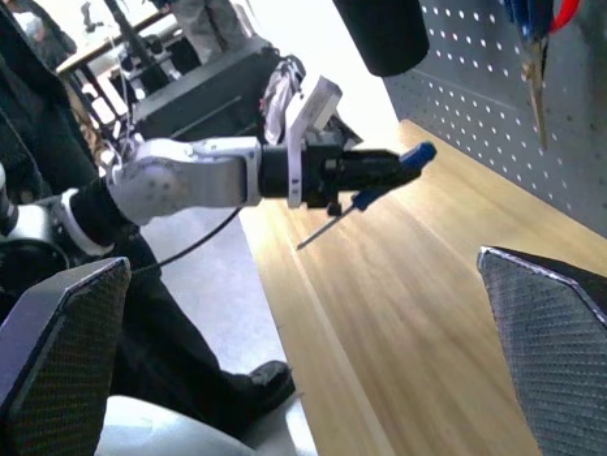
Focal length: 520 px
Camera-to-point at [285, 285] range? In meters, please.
0.565
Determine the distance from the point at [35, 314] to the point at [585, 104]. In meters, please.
0.394
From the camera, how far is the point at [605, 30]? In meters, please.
0.318
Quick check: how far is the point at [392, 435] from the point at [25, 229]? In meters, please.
0.329
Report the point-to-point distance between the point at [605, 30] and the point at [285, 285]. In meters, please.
0.363
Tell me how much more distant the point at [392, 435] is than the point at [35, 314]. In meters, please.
0.298
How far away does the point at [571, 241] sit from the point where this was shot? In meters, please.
0.445
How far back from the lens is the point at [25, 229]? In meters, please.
0.406
